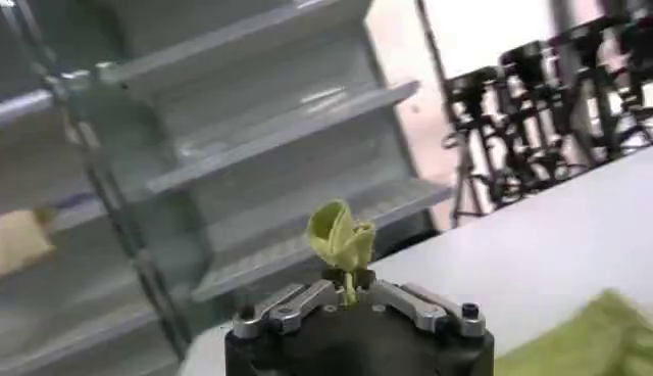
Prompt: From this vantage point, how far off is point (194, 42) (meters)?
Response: 0.968 metres

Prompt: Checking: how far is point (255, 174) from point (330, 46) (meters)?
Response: 0.610 metres

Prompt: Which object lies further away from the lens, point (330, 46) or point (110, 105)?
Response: point (330, 46)

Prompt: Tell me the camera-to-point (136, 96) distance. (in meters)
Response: 1.201 metres

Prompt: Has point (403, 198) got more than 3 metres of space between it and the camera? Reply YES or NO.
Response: NO

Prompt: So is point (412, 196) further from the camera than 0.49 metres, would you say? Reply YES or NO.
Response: YES

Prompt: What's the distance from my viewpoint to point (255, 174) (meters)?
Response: 1.377 metres

